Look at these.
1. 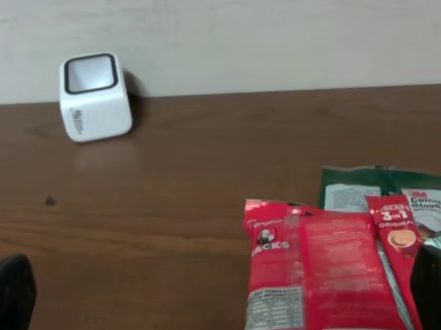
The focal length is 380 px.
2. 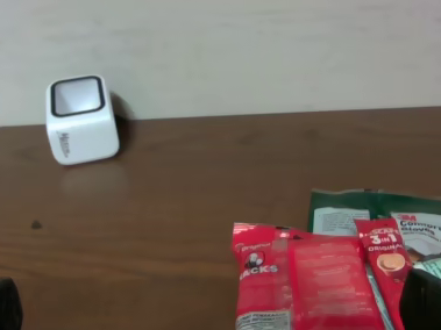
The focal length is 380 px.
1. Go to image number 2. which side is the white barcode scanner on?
Left.
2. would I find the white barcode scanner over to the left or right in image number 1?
Left.
